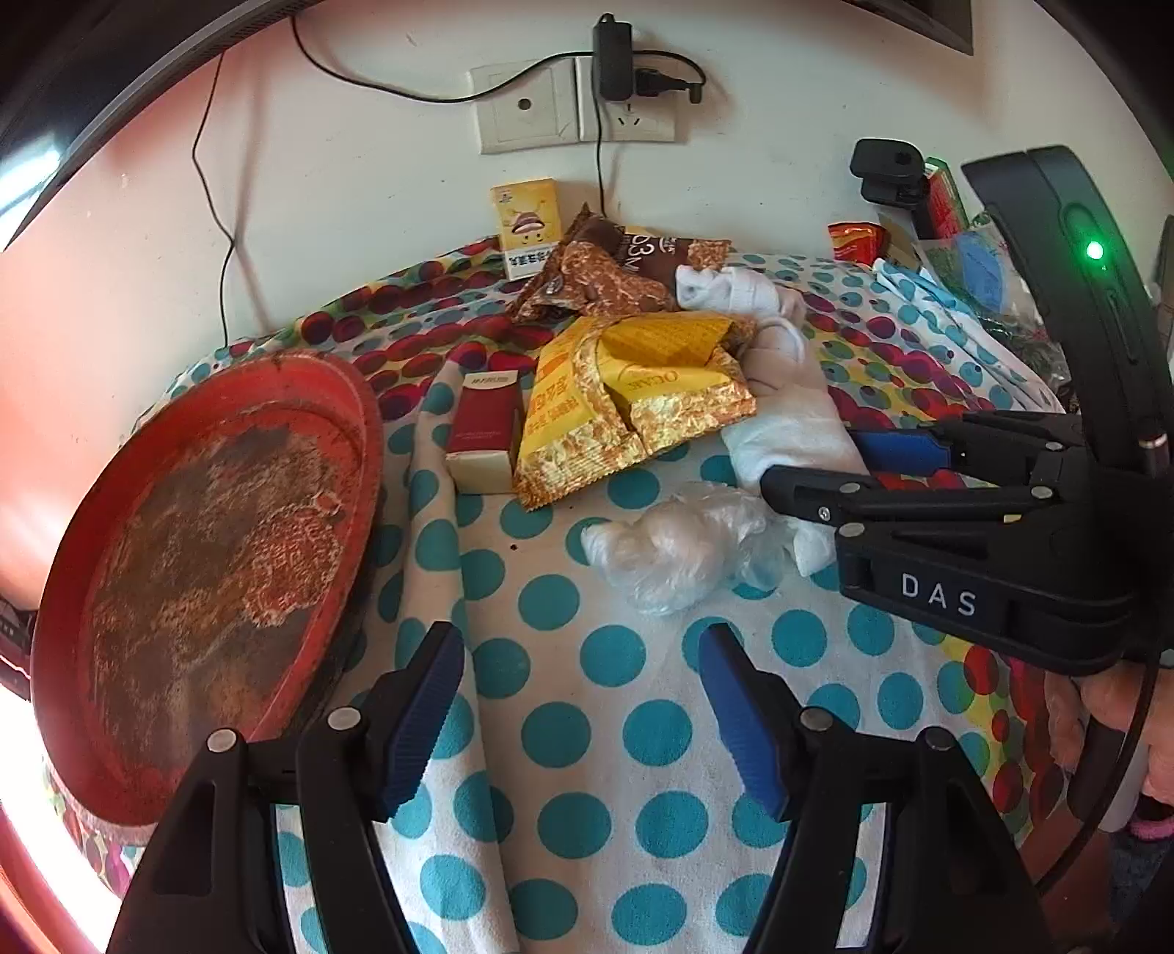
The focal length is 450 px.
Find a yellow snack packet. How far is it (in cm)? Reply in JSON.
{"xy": [621, 392], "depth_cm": 13.1}
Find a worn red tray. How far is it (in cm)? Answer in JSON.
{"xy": [254, 591], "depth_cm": 15.0}
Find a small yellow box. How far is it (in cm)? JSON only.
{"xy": [527, 207], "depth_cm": 27.9}
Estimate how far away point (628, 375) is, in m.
0.124
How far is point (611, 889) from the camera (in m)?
0.095
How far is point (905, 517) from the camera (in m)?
0.100
